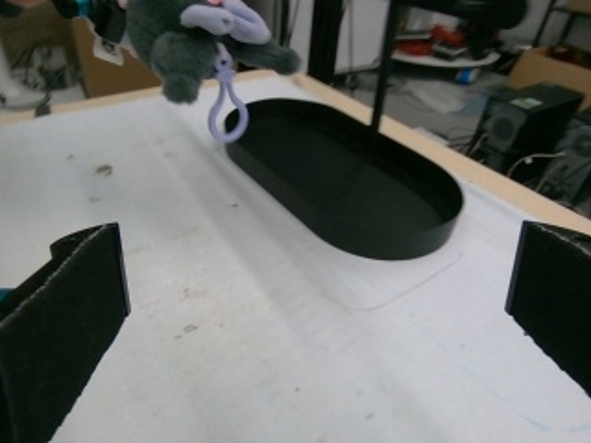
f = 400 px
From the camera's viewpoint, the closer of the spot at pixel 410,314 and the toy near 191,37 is the toy near 191,37.
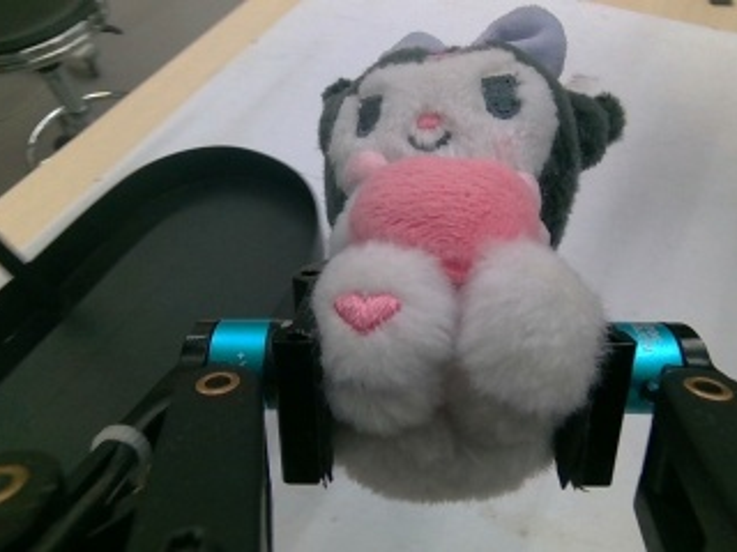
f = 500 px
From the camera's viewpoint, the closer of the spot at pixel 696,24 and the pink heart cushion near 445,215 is the pink heart cushion near 445,215.
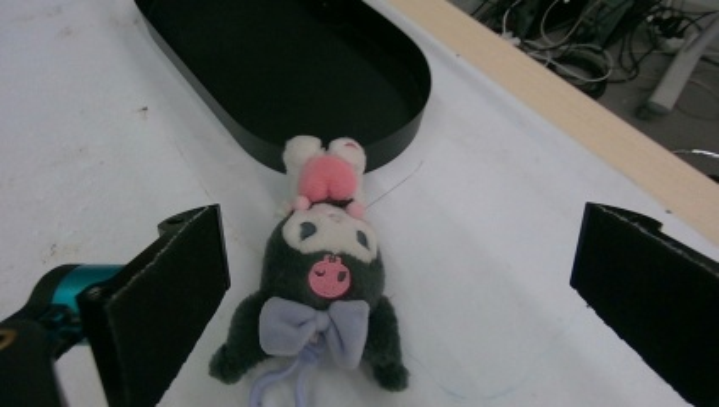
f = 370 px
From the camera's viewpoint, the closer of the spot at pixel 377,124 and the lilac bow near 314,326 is the lilac bow near 314,326.
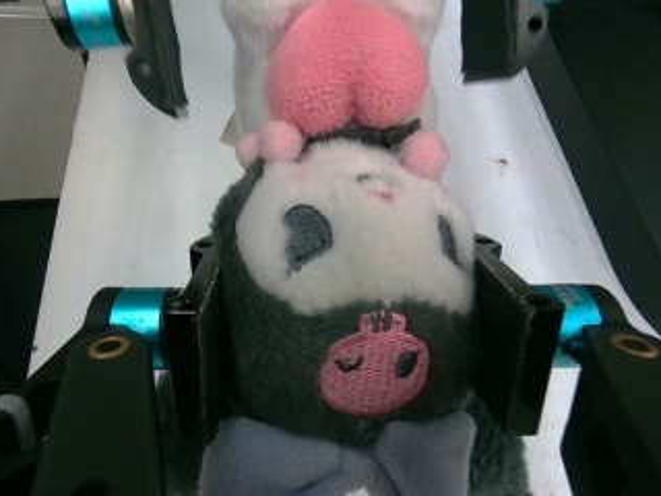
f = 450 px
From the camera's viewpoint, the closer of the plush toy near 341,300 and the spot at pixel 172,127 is the plush toy near 341,300.
